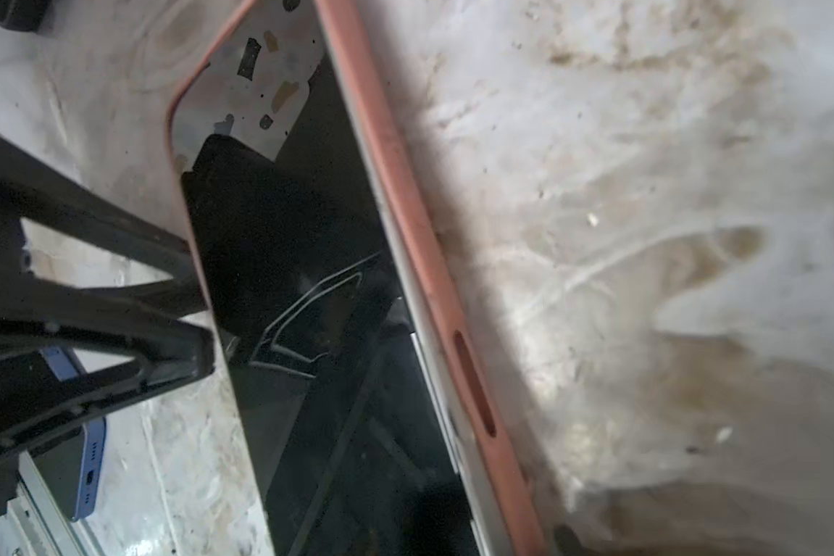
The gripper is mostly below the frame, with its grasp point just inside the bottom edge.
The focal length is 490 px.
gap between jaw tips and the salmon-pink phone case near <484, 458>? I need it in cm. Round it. Approximately 2 cm
